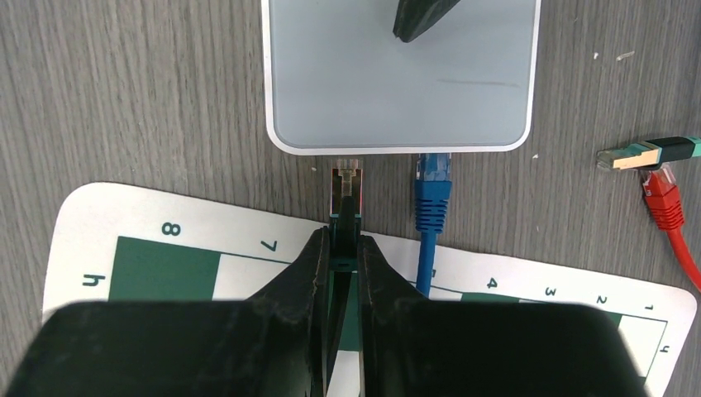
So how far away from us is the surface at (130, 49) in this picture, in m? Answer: ~0.124 m.
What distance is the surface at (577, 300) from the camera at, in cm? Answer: ~19.5 cm.
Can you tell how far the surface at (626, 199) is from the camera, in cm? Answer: ~19.1 cm.
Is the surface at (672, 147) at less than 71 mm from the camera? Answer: No.
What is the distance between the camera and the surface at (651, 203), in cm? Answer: ~19.0 cm.
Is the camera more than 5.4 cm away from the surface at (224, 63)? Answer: Yes.
